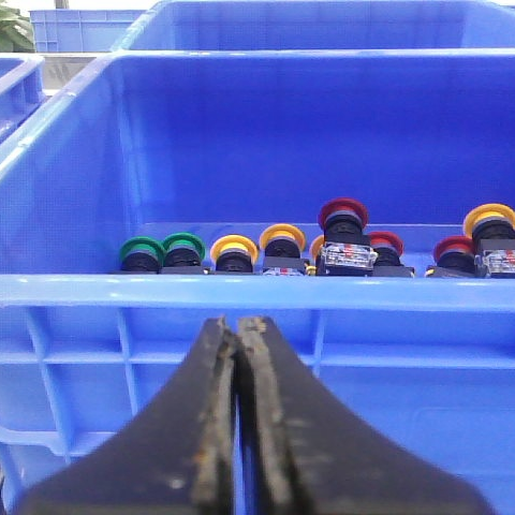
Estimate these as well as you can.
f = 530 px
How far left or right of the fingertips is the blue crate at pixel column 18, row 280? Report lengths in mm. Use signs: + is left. 68
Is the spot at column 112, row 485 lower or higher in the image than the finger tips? lower
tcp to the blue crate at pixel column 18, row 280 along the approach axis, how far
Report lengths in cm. 5.8
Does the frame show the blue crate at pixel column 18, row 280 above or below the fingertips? above
